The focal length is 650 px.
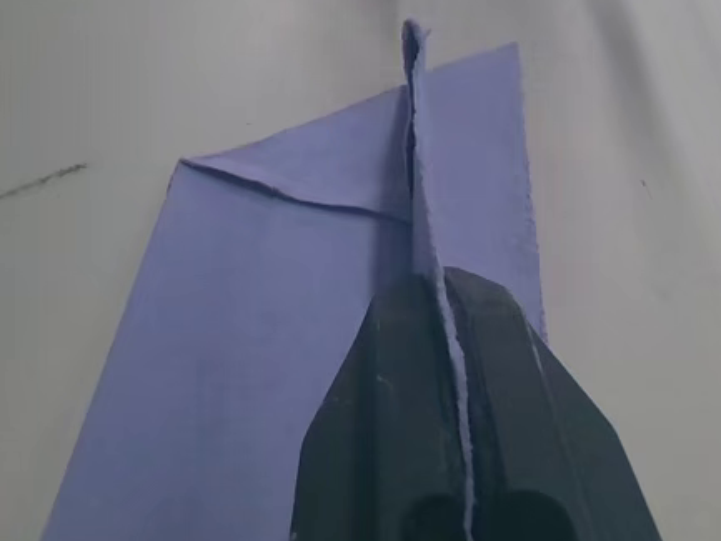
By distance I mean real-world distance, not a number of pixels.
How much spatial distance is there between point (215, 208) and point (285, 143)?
0.079 feet

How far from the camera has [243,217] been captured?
0.438ft

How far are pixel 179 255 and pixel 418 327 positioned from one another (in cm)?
6.6

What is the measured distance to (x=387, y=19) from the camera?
0.186 m

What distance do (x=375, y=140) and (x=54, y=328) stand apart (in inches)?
3.11

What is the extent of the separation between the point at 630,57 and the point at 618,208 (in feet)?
0.252

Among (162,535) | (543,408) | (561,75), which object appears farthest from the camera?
(561,75)

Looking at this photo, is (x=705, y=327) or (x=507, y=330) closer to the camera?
(x=507, y=330)

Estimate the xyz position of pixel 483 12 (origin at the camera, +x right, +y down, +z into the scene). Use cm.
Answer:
(4.0, -8.4, 20.5)

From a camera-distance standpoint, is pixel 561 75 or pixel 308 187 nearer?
pixel 308 187

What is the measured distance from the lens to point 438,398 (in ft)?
0.222

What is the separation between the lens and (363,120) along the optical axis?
15.6 cm

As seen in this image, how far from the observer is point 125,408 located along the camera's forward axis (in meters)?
0.110

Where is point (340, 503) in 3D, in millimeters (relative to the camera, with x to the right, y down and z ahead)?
(-2, 21, 61)

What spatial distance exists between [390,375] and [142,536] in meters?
0.055

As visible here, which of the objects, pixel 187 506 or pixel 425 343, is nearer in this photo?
pixel 425 343

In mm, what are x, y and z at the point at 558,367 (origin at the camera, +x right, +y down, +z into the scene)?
(21, 10, 71)

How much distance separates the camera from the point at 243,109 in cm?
14.9

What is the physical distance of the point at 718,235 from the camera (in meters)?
0.183

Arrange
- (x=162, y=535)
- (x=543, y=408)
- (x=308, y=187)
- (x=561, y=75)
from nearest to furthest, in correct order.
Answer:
(x=543, y=408), (x=162, y=535), (x=308, y=187), (x=561, y=75)

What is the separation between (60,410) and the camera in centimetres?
10.7

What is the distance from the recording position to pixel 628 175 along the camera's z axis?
18.3cm
